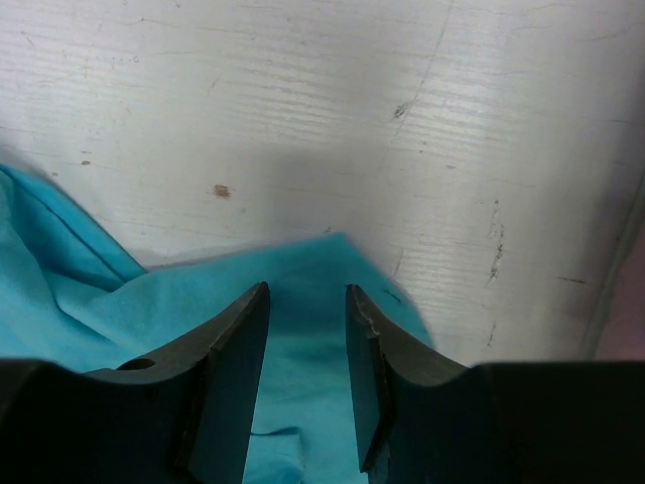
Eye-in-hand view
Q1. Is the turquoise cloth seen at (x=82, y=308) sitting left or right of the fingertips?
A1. Confirmed: left.

